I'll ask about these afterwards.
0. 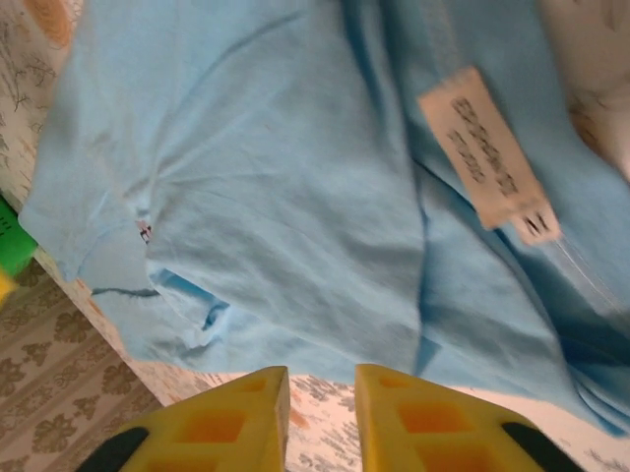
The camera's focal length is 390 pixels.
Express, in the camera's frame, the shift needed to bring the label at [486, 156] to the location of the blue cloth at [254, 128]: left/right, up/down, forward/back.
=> left: 68 millimeters; up: 17 millimeters; forward: 33 millimeters
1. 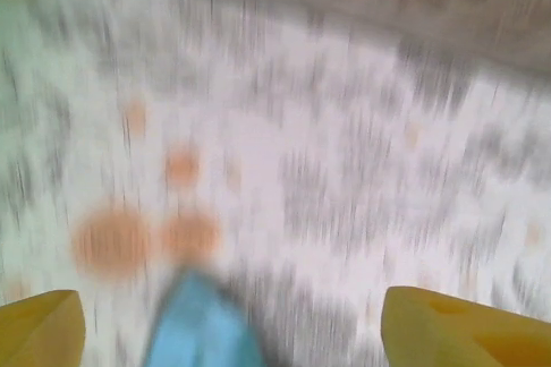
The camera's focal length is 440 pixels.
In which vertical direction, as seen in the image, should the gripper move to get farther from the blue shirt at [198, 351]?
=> up
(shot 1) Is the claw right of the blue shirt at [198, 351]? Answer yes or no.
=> yes
